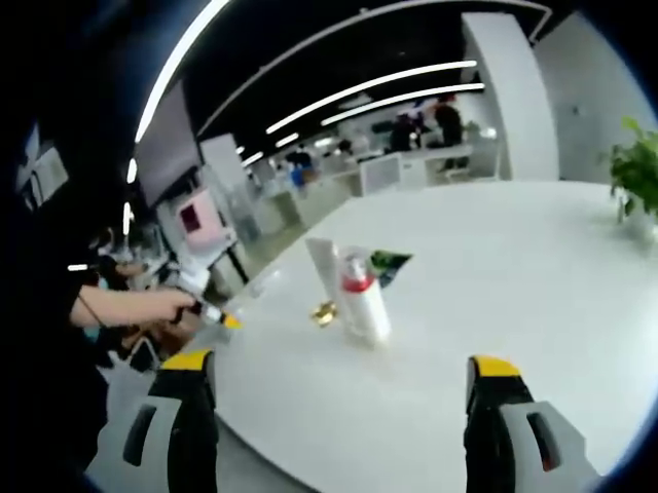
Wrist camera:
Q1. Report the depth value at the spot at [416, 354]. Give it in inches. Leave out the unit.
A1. 11.3

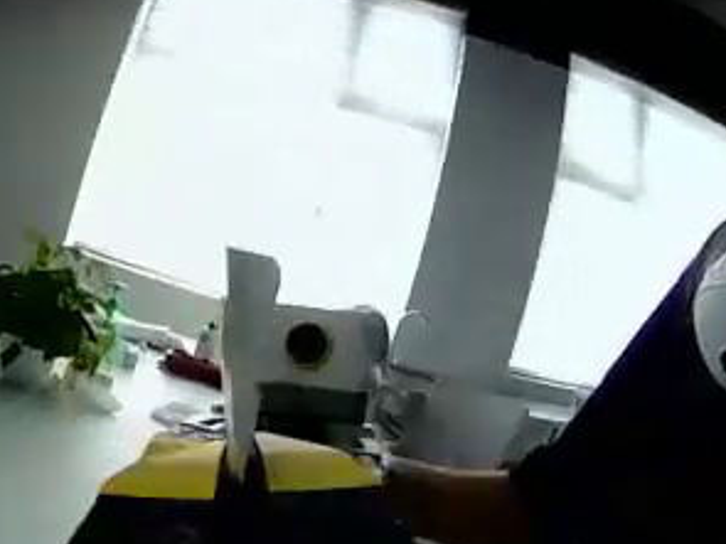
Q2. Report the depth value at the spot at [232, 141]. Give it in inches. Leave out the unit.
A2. 97.5

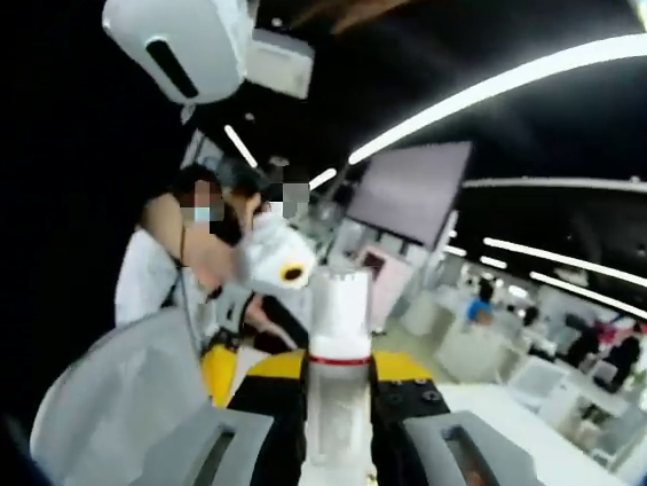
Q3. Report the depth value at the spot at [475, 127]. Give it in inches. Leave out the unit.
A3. 86.9

